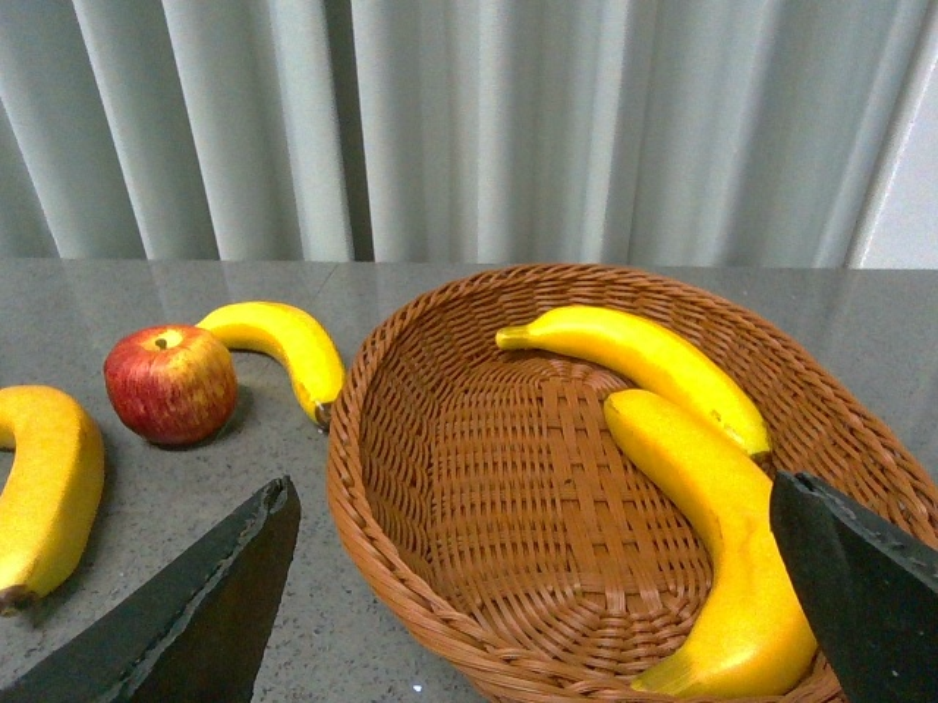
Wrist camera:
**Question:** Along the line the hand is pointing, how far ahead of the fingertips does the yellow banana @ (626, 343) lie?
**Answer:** 263mm

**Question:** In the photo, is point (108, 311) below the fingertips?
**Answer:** Nope

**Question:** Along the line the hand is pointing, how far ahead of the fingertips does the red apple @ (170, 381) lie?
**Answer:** 204mm

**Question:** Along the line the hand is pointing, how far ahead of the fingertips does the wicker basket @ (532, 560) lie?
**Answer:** 113mm

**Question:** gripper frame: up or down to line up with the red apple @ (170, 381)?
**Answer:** Down

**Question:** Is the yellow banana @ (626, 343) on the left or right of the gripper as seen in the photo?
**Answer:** Right

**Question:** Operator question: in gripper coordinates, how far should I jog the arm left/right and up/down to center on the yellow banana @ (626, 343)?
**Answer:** Right: 94mm, then down: 115mm

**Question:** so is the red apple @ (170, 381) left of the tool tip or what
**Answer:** Yep

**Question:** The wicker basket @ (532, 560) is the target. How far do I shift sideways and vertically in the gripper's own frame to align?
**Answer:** Right: 21mm, then down: 148mm

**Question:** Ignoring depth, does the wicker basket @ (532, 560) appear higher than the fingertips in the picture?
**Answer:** Nope

